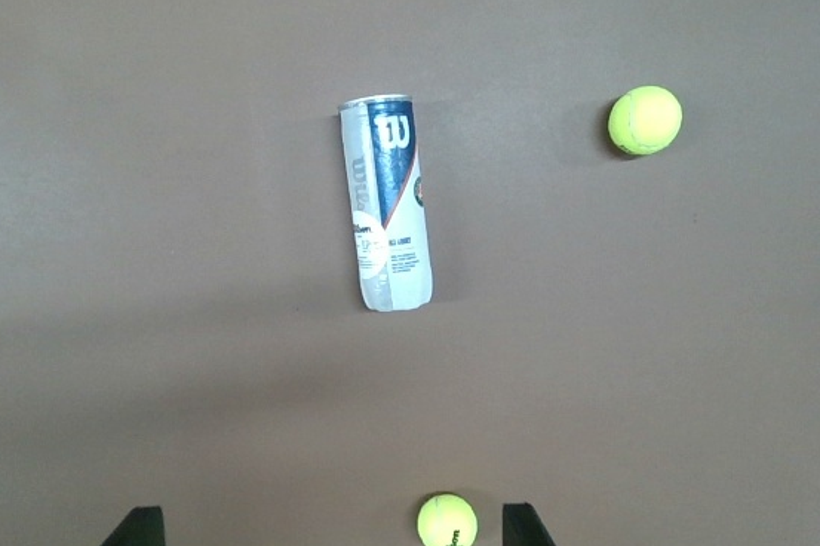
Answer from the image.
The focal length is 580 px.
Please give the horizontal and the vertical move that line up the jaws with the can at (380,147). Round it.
About 0.02 meters right and 0.16 meters up.
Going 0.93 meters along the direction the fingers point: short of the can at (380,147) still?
No.
